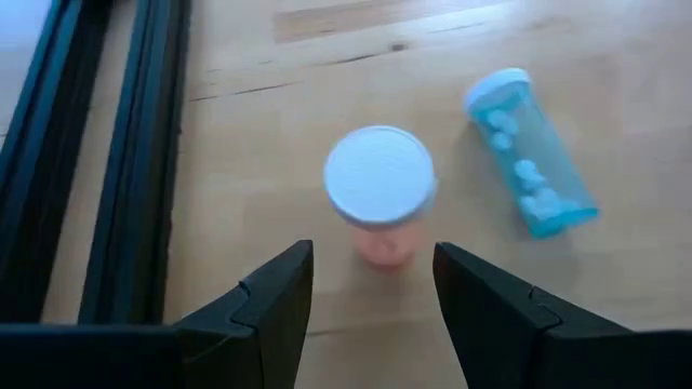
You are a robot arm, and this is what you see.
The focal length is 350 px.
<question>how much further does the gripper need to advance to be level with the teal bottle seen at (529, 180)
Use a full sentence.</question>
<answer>The remaining forward travel before the fingers are even with the teal bottle seen at (529, 180) is 3.5 centimeters.</answer>
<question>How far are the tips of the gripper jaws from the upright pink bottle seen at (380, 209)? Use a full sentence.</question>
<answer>Measured from the fingertips, the upright pink bottle seen at (380, 209) is 2.6 centimeters away.</answer>
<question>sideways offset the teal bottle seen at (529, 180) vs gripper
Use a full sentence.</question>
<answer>Lining my fingers up with the teal bottle seen at (529, 180) takes a sideways move of 6.1 centimeters to the right.</answer>
